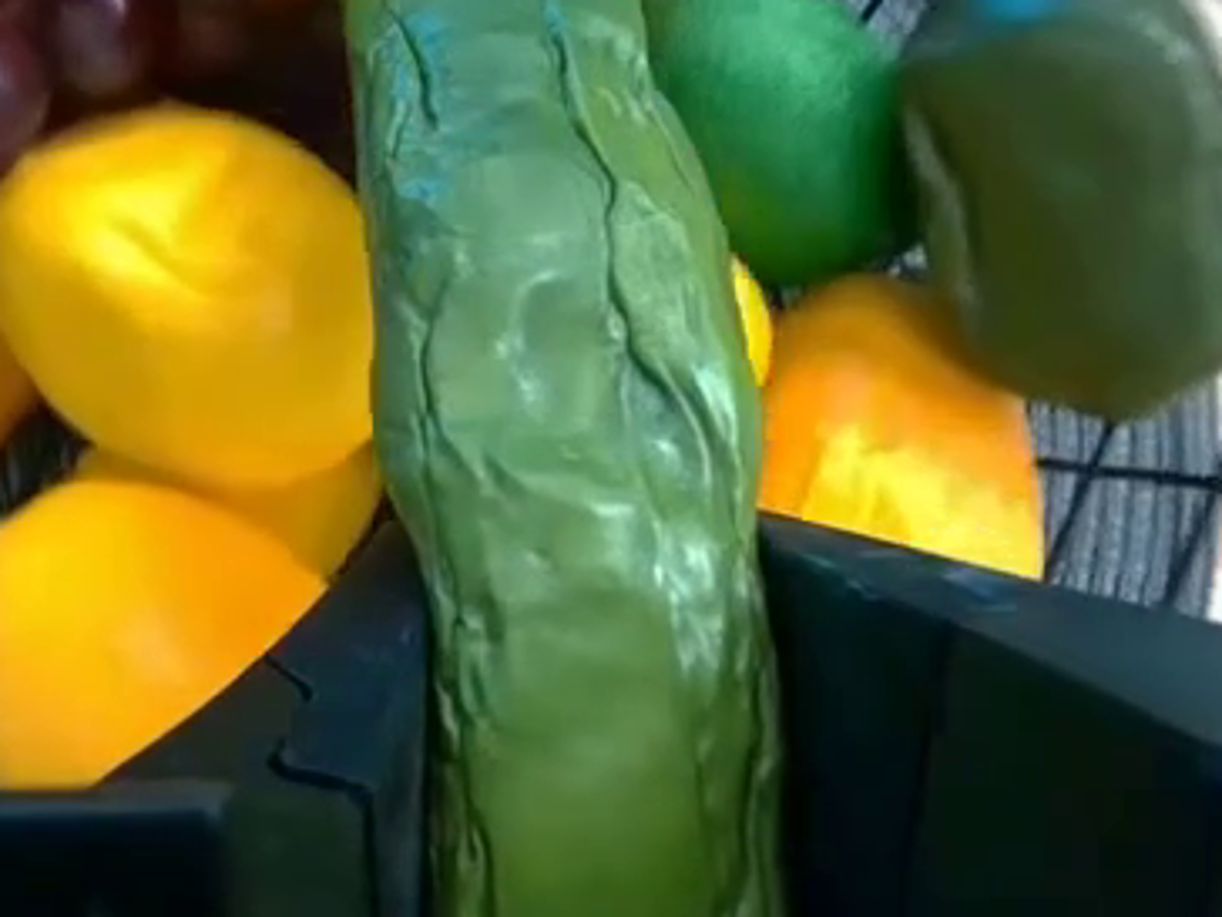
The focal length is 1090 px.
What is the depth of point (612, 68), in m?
0.10
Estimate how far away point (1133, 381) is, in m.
0.17
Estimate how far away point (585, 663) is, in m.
0.08
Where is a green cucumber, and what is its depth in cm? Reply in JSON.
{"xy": [535, 273], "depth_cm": 9.0}
